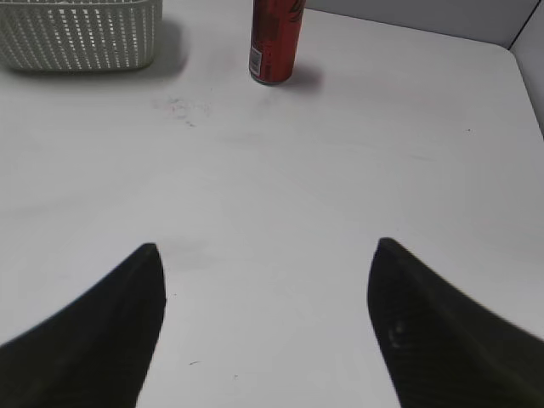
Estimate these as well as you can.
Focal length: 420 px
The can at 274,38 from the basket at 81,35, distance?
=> Straight-line distance, the can at 274,38 to the basket at 81,35: 20.0 cm.
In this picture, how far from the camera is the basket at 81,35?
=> In camera coordinates, the basket at 81,35 has a depth of 43.4 cm.
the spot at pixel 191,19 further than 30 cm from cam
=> yes
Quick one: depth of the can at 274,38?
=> Measured from the camera, the can at 274,38 is 45.7 cm away.
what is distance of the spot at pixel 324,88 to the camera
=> In this image, the depth of the spot at pixel 324,88 is roughly 51.1 cm.
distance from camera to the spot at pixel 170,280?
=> From the lens, the spot at pixel 170,280 is about 33.7 cm away.
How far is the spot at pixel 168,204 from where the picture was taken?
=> Relative to the camera, the spot at pixel 168,204 sits at a depth of 38.3 cm.
